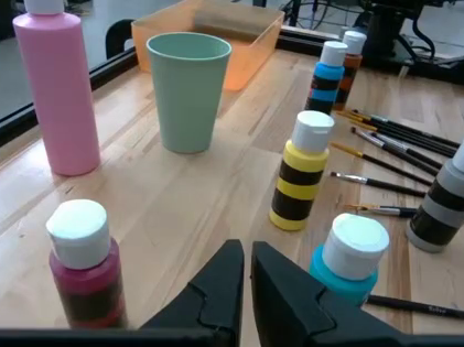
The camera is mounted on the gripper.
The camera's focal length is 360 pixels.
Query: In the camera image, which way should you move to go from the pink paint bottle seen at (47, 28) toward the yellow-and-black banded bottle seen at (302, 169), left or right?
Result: right
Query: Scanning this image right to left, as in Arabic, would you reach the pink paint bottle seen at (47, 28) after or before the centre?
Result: after
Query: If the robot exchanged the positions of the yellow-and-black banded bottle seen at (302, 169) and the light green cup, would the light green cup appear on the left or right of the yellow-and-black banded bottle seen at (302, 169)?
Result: right
